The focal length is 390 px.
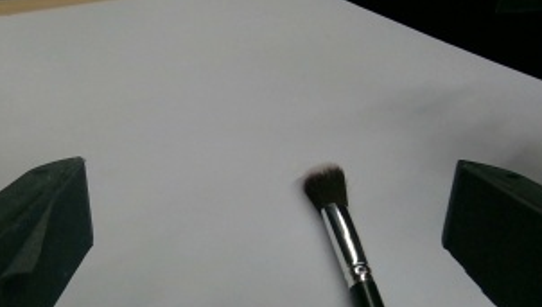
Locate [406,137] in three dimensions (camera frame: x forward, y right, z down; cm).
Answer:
(29.9, 9.9, -1.2)

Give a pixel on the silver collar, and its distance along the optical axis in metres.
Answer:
[345,241], 0.194 metres

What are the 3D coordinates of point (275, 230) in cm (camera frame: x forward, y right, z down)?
(20.3, 0.2, 4.0)

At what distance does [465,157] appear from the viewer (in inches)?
11.52

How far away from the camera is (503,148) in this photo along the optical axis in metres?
0.313

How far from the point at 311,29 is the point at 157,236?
324 millimetres

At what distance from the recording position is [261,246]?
193 mm

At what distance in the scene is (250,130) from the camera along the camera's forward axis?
0.878 feet

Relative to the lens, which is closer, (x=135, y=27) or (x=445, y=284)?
(x=445, y=284)

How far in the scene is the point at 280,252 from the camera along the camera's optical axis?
193mm

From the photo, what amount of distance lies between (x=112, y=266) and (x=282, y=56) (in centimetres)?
26.0

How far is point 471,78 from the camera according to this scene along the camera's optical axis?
40.8cm

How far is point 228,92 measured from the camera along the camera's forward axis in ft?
0.989

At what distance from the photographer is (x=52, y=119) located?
0.768ft

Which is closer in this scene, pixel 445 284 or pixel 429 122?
pixel 445 284

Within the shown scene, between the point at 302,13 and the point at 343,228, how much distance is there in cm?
34.4

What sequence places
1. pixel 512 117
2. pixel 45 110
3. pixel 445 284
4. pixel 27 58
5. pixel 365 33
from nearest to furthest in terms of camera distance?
pixel 445 284 → pixel 45 110 → pixel 27 58 → pixel 512 117 → pixel 365 33

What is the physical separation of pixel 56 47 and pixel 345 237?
272 mm
